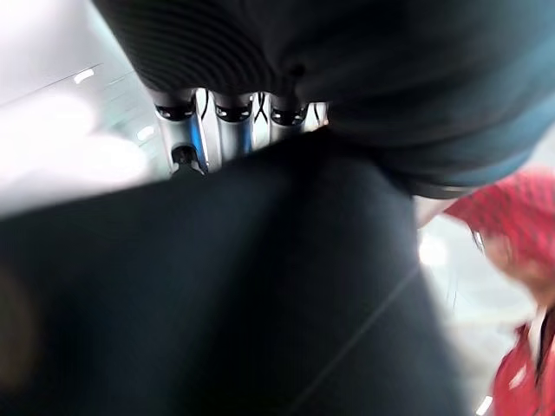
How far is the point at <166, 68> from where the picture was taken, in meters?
0.074 m
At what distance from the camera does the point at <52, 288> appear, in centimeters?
6.4 cm
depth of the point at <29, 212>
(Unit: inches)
2.7 in
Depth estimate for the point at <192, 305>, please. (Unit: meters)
0.064 m
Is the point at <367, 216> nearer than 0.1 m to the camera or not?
Yes
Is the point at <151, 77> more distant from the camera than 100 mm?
No
